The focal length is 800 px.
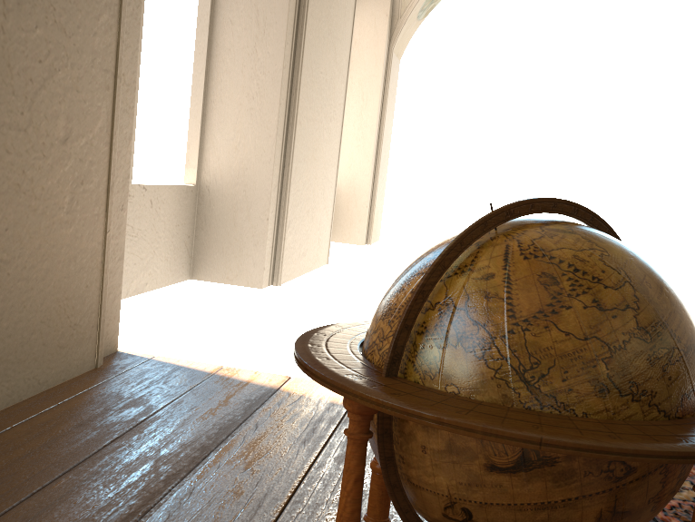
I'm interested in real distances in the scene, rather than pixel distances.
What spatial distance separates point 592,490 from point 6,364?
3.44 m

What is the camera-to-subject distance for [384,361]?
6.54ft

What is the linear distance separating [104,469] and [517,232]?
8.04 ft

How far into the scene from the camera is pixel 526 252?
6.31 feet

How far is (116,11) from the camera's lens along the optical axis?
16.5 ft

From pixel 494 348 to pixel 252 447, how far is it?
2604mm

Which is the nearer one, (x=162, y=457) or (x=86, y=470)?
(x=86, y=470)

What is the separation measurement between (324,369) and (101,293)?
12.2 ft

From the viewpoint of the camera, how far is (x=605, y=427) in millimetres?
1678

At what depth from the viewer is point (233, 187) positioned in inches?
376

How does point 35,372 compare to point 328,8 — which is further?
point 328,8

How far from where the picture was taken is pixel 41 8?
4.22 metres

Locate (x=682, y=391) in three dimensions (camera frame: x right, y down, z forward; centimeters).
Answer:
(76, 30, 184)

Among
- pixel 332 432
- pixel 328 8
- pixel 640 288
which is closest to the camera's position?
pixel 640 288

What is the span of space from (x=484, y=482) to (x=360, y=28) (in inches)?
632

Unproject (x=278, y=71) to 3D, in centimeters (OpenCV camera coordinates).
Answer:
(-80, -218, 935)

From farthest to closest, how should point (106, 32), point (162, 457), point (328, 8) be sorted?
point (328, 8), point (106, 32), point (162, 457)

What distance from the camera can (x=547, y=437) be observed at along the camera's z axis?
157 centimetres

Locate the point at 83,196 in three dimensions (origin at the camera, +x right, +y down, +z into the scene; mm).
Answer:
(-1613, -392, 4886)

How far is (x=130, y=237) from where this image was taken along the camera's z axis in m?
7.93

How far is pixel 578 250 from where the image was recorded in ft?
6.34

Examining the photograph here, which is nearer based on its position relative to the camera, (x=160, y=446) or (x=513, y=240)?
(x=513, y=240)

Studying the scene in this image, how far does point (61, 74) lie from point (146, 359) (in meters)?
2.11
